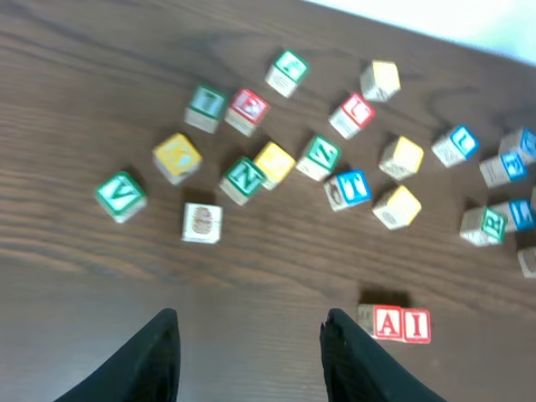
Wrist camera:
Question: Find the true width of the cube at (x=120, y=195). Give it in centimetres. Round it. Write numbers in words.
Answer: Three centimetres

